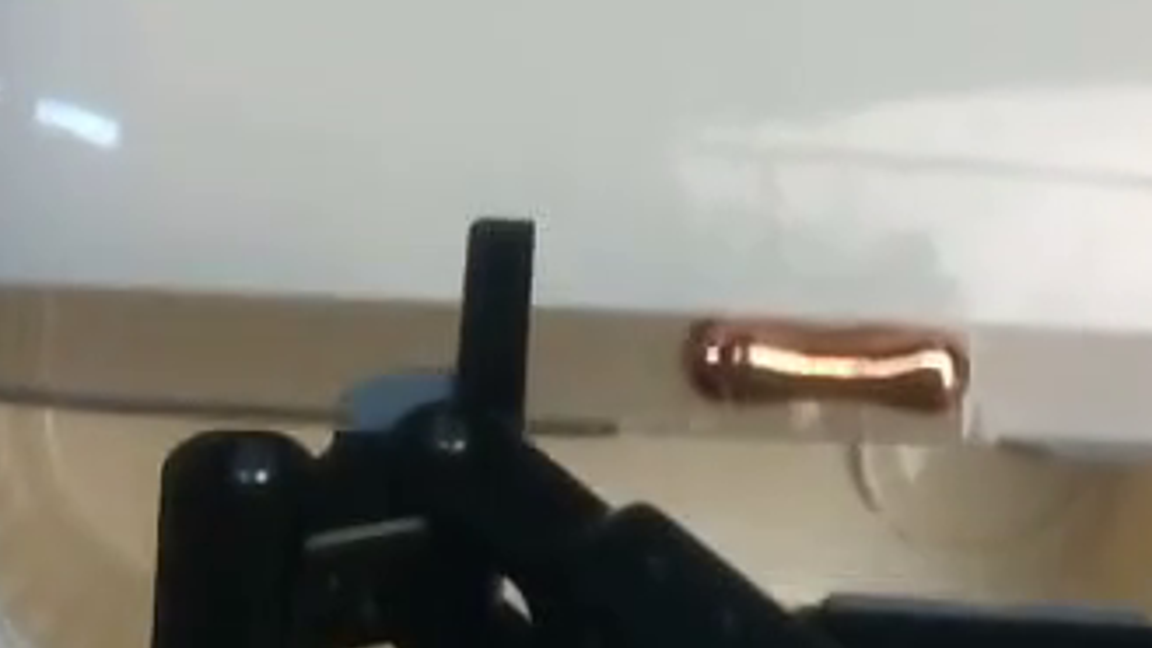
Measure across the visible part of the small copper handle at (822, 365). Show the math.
Physical size ≈ 4.4 cm
Edge pixels: (684, 360), (964, 371)
Size in the image = √((964 - 684)² + (371 - 360)²) = 280 px
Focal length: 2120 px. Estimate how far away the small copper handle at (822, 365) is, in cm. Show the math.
Distance from the camera = focal length · physical size / size in the image = 2120 · 4.4 / 280 = 33.3 cm
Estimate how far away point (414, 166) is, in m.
0.318
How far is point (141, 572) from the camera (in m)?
0.586
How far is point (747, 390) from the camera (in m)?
0.333
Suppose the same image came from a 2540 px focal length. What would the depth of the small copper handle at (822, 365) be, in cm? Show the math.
Distance from the camera = focal length · physical size / size in the image = 2540 · 4.4 / 280 = 39.9 cm
